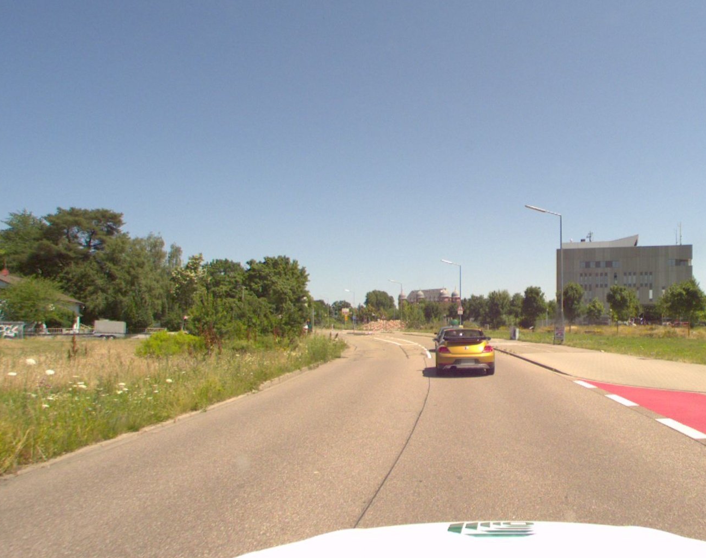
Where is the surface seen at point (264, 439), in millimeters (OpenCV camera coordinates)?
(-1160, 2251, 7891)

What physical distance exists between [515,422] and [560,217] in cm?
2730

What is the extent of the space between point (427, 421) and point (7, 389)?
345 inches

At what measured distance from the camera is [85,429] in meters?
8.23

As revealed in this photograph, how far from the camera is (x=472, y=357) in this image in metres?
14.7

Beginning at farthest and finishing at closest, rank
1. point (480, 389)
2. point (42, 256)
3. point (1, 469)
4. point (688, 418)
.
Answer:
point (42, 256), point (480, 389), point (688, 418), point (1, 469)

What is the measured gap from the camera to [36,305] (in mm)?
63209

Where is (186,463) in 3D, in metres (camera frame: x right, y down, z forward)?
(-1.83, 2.13, 6.67)

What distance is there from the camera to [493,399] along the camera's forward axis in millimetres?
10545

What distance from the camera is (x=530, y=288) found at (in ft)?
248

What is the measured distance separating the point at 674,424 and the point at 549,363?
1146 centimetres

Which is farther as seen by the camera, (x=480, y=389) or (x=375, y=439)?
(x=480, y=389)

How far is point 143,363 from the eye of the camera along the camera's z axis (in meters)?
16.1

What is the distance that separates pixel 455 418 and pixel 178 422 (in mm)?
4791

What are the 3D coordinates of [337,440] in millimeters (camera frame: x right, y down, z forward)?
(-151, 2193, 7415)

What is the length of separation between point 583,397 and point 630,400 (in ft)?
3.45

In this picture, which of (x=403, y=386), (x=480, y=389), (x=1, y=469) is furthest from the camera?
(x=403, y=386)

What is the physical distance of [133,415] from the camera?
9229 mm

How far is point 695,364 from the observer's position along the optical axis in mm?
15055

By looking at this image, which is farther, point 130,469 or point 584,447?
point 130,469

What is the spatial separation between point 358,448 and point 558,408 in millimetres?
4306

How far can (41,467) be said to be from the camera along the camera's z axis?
7120 mm

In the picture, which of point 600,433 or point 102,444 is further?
point 102,444
